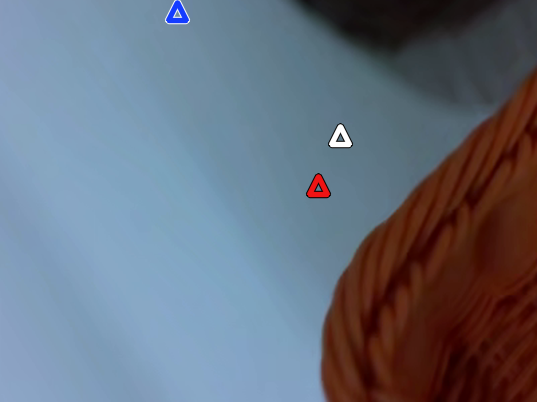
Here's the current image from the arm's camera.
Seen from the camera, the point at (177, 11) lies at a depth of 0.291 m.
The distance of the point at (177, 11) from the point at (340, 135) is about 0.073 m.
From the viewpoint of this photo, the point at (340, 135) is 0.282 m away.
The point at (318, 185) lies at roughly 0.279 m from the camera.
